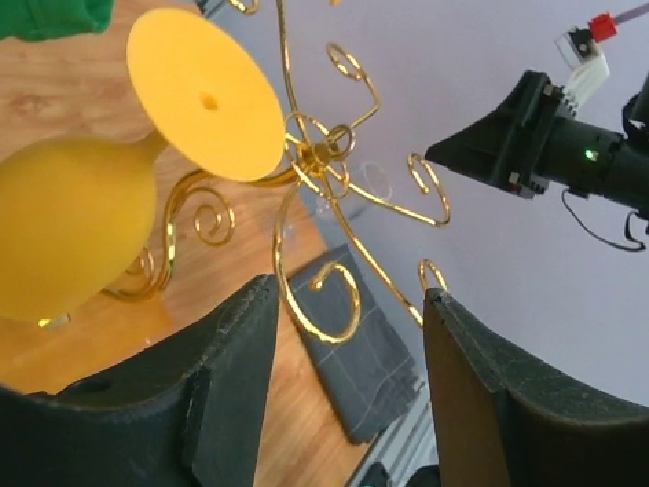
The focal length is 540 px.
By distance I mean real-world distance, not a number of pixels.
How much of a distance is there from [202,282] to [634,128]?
0.472m

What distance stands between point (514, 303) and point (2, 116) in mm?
697

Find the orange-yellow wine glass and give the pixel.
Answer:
[47,227]

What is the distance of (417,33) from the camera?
0.757 metres

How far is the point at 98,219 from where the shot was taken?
0.801ft

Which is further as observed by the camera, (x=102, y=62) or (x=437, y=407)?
(x=102, y=62)

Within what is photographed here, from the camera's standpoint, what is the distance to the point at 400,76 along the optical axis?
788mm

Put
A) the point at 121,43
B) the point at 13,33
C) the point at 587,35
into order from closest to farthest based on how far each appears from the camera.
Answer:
the point at 13,33 → the point at 587,35 → the point at 121,43

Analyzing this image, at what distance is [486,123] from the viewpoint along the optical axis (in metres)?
0.467

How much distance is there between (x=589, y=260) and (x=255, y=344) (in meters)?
0.728

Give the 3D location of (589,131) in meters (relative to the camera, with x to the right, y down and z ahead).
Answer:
(0.222, -0.094, 0.435)

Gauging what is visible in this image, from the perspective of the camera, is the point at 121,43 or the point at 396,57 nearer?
the point at 121,43

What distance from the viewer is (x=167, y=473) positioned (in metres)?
0.066

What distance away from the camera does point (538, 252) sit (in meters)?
0.766

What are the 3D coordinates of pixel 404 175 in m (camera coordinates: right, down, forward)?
(0.126, -0.106, 0.830)

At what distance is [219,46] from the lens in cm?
22.4

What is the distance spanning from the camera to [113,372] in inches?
3.32

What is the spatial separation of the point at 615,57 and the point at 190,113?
63.9 centimetres
